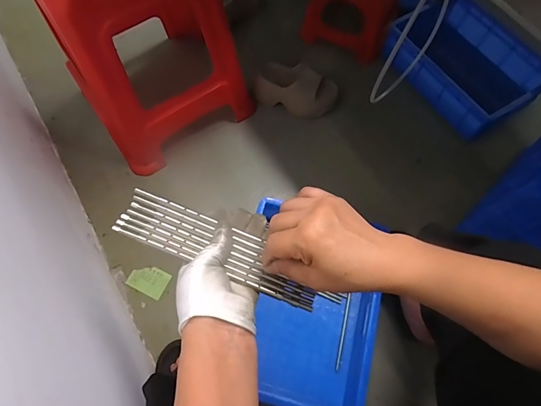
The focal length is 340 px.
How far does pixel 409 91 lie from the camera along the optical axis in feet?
3.23

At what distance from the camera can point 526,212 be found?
0.63 meters

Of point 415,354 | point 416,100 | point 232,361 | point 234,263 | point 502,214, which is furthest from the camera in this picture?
point 416,100

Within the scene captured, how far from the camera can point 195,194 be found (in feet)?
2.99

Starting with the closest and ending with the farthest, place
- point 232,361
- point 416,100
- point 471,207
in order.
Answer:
point 232,361, point 471,207, point 416,100

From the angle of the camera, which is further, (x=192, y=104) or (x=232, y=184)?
(x=232, y=184)

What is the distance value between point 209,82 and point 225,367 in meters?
0.71

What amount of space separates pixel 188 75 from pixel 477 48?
0.97m

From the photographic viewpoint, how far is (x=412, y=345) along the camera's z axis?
0.77 m

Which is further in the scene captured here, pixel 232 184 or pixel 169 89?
pixel 169 89

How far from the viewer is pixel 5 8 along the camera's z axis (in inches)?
43.40

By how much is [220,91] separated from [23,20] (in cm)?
77.3

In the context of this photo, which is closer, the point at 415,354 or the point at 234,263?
the point at 234,263

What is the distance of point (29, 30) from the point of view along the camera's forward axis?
109.0cm

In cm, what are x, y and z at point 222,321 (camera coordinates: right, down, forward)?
(-4.0, 10.0, 28.7)

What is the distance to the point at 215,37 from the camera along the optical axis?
75.4 centimetres

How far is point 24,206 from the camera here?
1.880 ft

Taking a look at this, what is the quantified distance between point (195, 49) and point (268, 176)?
544mm

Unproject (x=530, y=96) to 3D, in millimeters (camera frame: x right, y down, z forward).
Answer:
(681, -280, 898)

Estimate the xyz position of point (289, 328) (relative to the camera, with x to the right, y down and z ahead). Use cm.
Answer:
(4.2, 28.6, 78.1)

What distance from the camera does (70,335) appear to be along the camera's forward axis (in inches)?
19.55

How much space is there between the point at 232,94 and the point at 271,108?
0.477ft

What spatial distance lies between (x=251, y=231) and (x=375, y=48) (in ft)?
2.96
